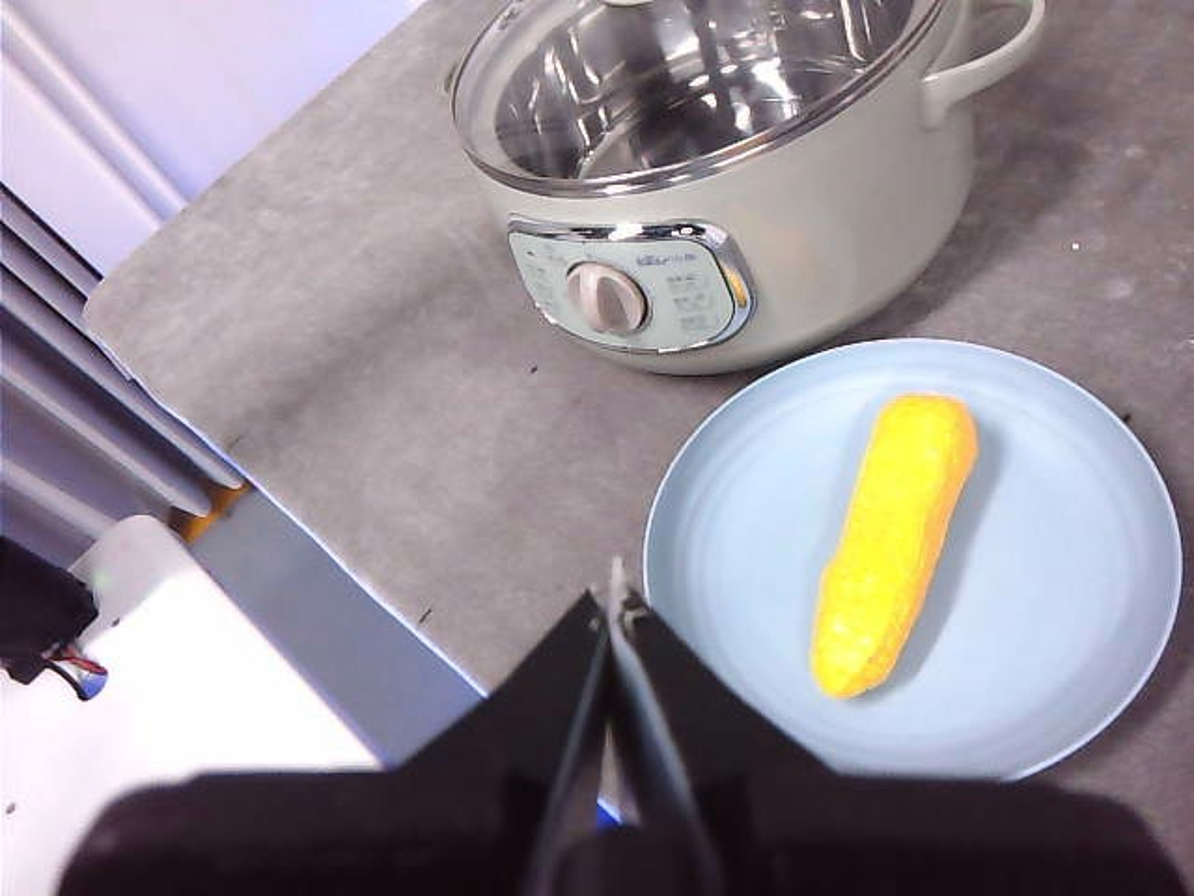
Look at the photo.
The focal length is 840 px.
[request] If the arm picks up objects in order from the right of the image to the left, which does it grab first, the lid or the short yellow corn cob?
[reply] The short yellow corn cob.
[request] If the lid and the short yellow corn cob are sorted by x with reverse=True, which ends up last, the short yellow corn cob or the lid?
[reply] The lid.
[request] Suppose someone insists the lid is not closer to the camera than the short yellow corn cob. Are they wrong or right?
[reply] Right.
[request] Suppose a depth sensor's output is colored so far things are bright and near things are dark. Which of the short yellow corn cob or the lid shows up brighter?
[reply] The lid.
